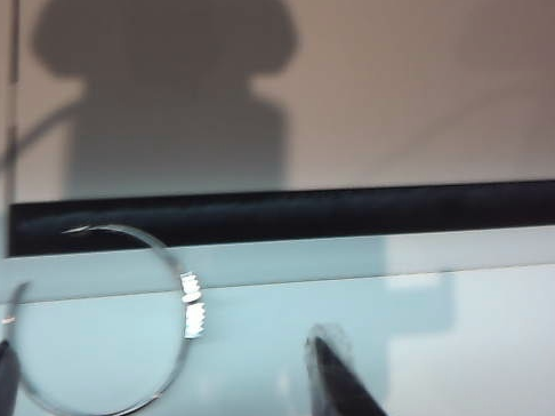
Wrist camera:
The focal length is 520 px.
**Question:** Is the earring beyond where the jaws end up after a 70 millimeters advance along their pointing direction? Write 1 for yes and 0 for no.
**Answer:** 0

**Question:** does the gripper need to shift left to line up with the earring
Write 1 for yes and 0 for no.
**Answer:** 1

